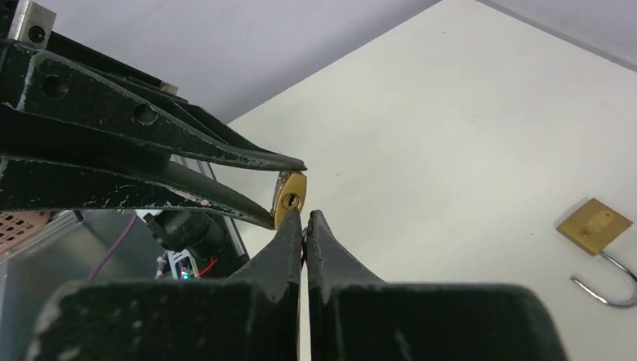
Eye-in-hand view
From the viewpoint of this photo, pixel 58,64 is 11.5 cm away.
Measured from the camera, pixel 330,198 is 60.5 cm away.
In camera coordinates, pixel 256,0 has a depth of 68.0 cm.
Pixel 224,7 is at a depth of 66.1 cm.
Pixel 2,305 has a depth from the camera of 65.7 cm.
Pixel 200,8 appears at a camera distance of 64.2 cm.
